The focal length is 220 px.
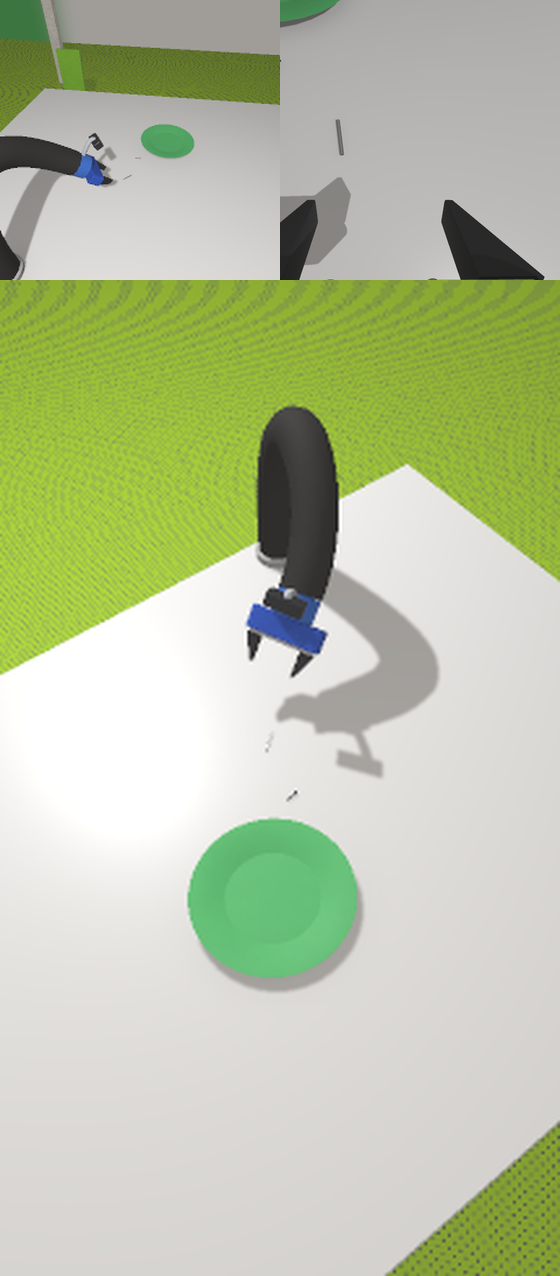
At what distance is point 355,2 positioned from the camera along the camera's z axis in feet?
1.04

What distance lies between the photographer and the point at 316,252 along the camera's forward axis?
0.17m

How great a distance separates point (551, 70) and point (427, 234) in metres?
0.32

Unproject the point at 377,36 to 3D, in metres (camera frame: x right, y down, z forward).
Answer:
(-0.060, -0.144, 0.301)

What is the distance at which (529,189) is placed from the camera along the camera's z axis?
27.0cm

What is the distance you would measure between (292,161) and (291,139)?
0.02 metres

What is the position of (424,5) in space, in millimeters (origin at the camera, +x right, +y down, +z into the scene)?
(5, -216, 360)

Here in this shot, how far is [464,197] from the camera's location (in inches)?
9.47

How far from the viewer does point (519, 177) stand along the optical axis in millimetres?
272

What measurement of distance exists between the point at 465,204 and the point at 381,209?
8.7 centimetres

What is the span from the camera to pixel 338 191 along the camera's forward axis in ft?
0.66

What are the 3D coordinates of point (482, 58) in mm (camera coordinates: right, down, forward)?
(88, -119, 343)

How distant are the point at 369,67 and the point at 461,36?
0.526 feet

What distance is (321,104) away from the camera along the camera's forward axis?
23.3cm

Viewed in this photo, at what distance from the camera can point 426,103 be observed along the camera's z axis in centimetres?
27.8

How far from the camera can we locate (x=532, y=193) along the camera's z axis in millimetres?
269
